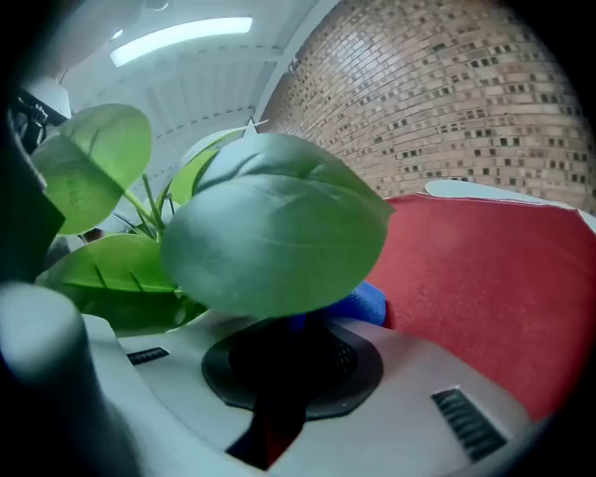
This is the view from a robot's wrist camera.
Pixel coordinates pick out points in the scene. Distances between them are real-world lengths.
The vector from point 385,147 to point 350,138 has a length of 47.0 centimeters.
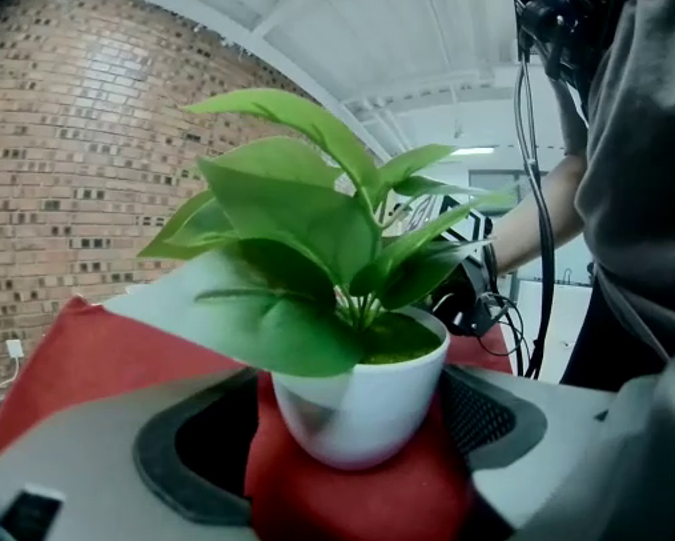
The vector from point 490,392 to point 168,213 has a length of 179.4 centimeters.
